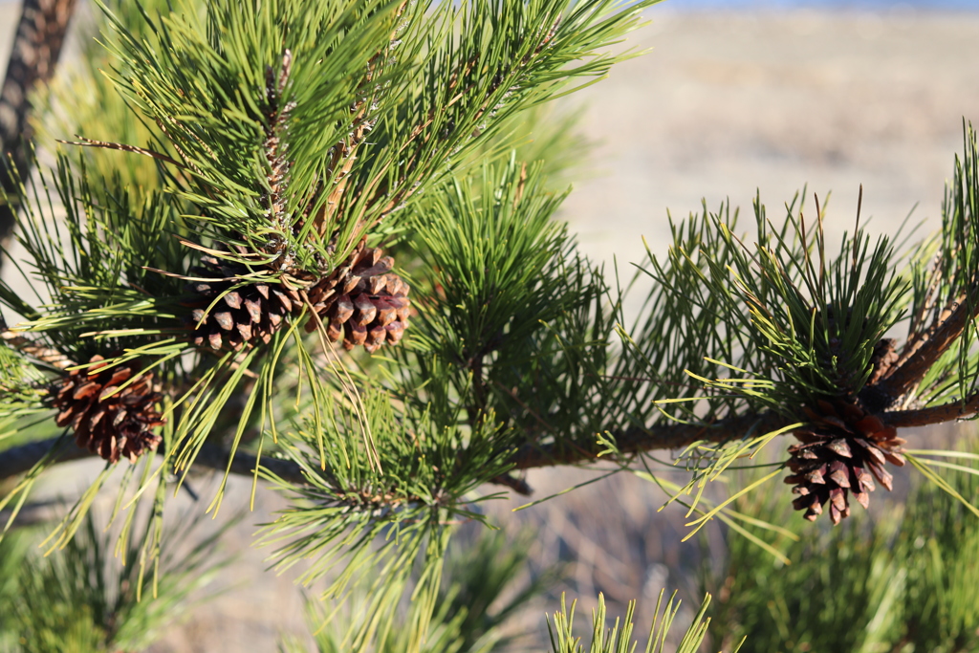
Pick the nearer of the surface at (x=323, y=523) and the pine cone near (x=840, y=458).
pine cone near (x=840, y=458)
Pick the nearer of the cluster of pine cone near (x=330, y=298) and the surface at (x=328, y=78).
surface at (x=328, y=78)
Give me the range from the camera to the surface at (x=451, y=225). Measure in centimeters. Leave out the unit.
43.9
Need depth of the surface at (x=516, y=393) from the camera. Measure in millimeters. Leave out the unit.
514
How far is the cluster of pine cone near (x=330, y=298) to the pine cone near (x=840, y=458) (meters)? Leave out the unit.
0.238
